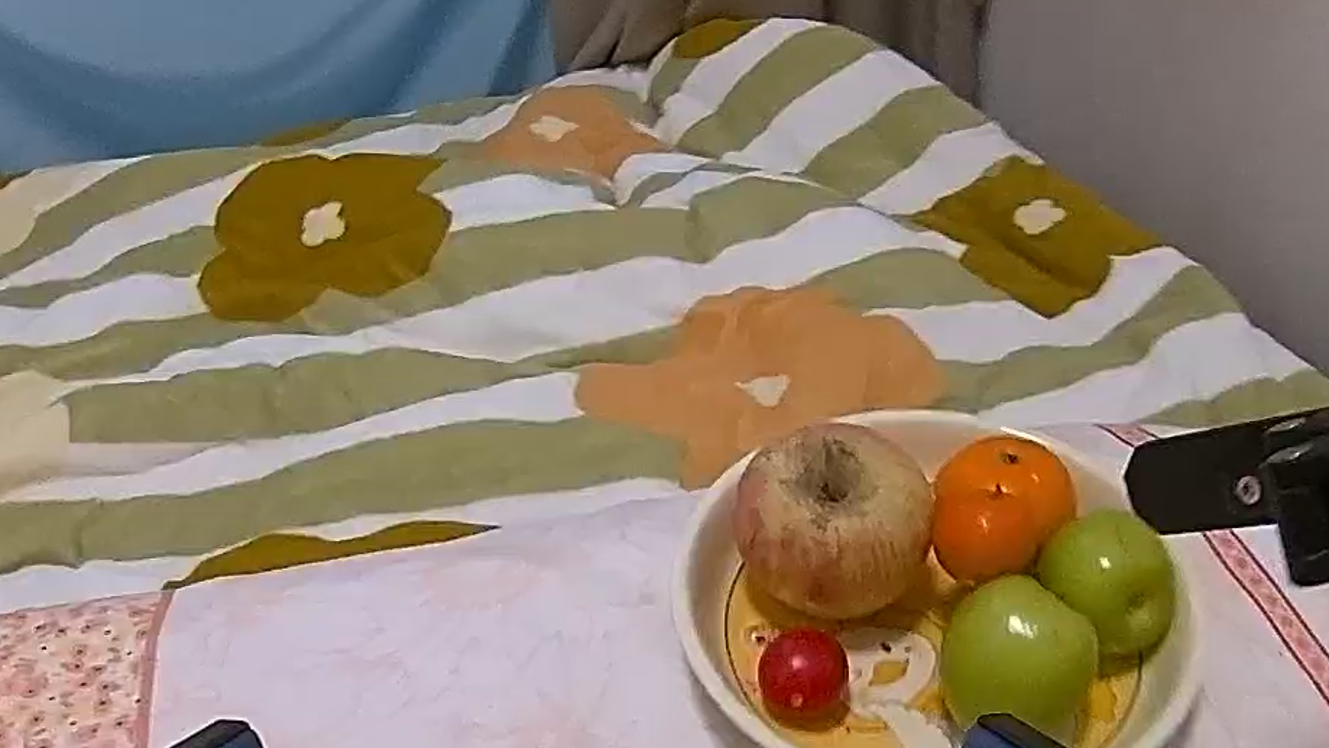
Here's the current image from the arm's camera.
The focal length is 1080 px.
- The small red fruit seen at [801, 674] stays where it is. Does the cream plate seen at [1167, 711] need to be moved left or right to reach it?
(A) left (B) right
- A
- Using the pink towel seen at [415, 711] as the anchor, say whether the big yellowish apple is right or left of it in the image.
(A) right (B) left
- A
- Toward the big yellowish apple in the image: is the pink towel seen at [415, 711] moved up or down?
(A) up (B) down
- A
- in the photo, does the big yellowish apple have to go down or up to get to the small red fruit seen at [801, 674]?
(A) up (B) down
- B
